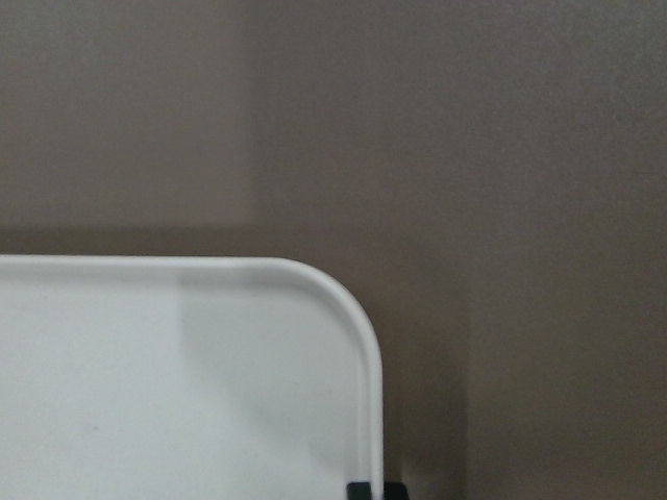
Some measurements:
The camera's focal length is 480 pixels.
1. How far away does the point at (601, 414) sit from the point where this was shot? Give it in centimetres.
14.2 centimetres.
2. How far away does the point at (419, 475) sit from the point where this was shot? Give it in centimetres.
15.7 centimetres.
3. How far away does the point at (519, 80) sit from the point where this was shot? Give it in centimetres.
14.4 centimetres.
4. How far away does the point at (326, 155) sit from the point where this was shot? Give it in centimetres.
16.3 centimetres.
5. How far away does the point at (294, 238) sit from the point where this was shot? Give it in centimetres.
16.7 centimetres.
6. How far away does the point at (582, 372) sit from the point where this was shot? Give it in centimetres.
14.3 centimetres.
